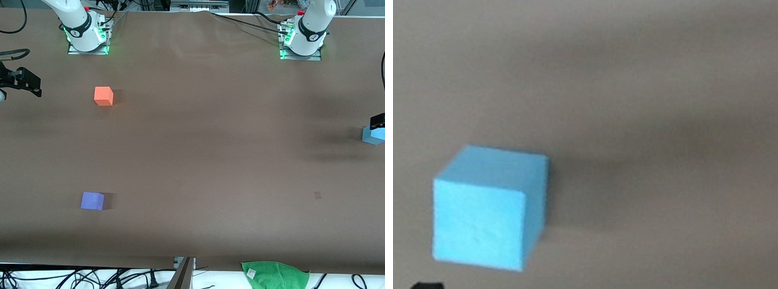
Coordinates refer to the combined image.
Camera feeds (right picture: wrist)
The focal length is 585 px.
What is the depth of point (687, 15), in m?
0.399
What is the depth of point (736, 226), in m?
0.442
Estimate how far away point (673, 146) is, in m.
0.427
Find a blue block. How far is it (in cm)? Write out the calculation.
Pixel: (488, 208)
Edge pixels: (481, 265), (495, 148)
Size in pixels = √((495 − 481)² + (265 − 148)²) = 118 px
True size ≈ 8.4 cm
Distance = focal length × true size ÷ size in pixels = 585 × 8.4 ÷ 118 = 41.6 cm
